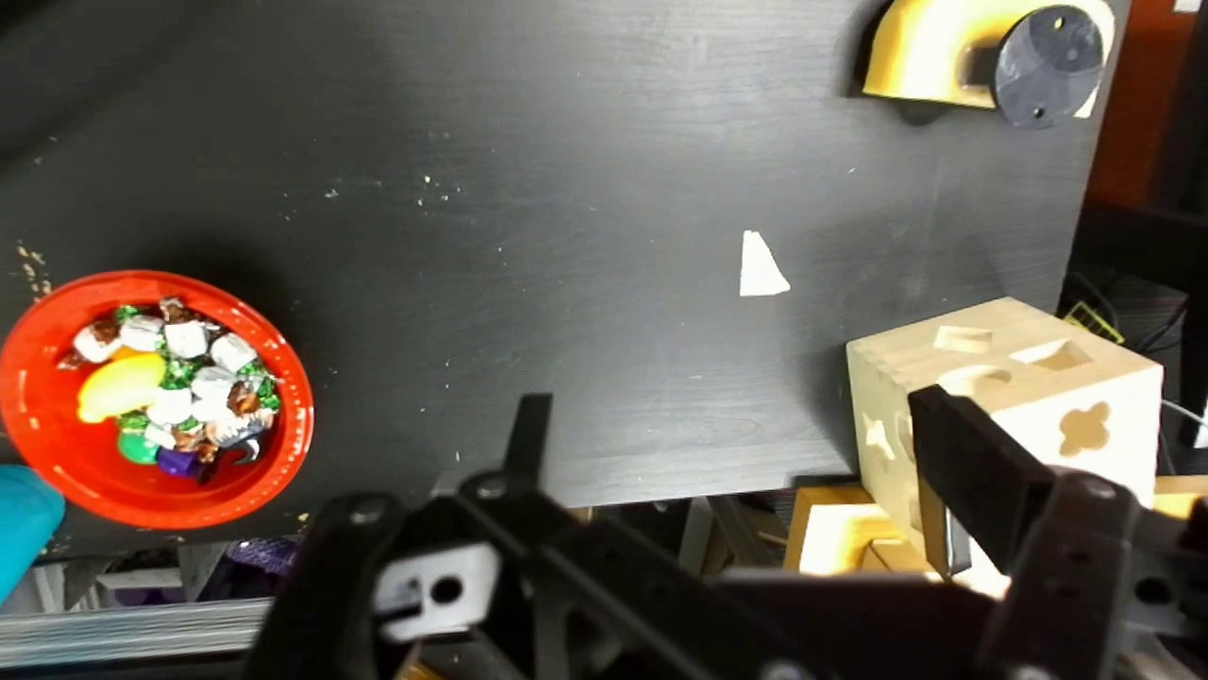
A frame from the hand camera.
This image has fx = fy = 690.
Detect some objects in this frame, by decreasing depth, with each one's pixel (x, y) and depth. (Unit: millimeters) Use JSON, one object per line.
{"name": "white paper scrap", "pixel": [760, 273], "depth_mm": 522}
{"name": "teal plastic object", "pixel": [31, 510], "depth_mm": 457}
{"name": "wrapped candy", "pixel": [170, 461], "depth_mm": 457}
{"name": "wrapped candy", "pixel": [189, 435], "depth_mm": 446}
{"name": "wooden shape sorter cube", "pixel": [1074, 398], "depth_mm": 445}
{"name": "wrapped candy", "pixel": [207, 410], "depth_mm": 434}
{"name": "wrapped candy", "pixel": [243, 399], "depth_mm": 430}
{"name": "wrapped candy", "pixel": [169, 406], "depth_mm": 427}
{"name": "red bowl", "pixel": [38, 403], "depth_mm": 424}
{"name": "yellow and black object", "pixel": [1041, 64], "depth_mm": 421}
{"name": "wrapped candy", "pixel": [96, 343], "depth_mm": 421}
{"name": "wrapped candy", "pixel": [229, 351], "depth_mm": 419}
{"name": "wrapped candy", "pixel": [208, 382], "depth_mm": 418}
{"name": "wrapped candy", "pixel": [140, 332], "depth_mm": 416}
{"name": "wrapped candy", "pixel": [188, 339], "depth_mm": 411}

